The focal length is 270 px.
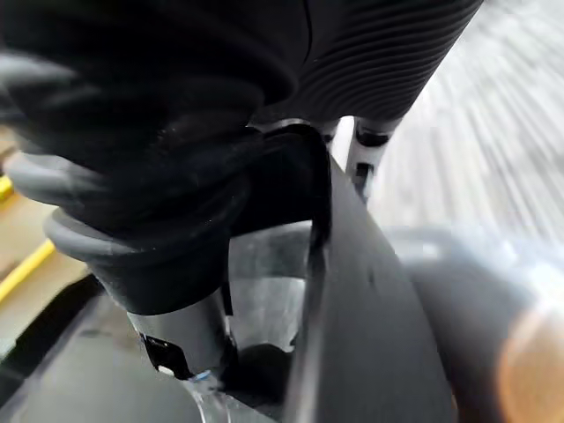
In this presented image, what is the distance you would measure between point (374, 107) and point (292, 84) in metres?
0.04

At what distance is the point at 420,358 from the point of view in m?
0.09

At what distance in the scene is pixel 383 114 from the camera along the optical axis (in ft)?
0.32

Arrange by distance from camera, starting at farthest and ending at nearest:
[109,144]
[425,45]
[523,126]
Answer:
[523,126]
[425,45]
[109,144]

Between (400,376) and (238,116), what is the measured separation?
8.2 centimetres

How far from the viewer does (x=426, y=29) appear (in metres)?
0.07

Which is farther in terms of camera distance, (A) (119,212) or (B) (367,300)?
(B) (367,300)

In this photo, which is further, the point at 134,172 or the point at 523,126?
the point at 523,126

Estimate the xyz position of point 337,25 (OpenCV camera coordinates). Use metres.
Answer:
(0.015, -0.048, 0.064)

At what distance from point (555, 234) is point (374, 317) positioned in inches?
25.91

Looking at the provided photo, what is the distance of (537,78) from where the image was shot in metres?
0.76

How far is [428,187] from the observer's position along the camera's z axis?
763mm

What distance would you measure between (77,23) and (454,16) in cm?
9.1

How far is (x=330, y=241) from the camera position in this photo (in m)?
0.07

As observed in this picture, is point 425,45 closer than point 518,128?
Yes

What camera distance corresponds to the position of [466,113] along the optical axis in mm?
849

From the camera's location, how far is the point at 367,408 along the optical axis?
60 millimetres

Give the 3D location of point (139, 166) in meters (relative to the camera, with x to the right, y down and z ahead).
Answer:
(-0.027, -0.011, 0.053)

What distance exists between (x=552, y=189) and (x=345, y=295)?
29.84 inches

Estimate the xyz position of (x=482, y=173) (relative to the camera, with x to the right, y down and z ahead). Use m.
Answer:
(0.546, -0.132, 0.691)

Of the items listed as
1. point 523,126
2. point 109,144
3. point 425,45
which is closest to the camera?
point 109,144

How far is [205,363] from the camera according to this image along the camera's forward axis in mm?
93
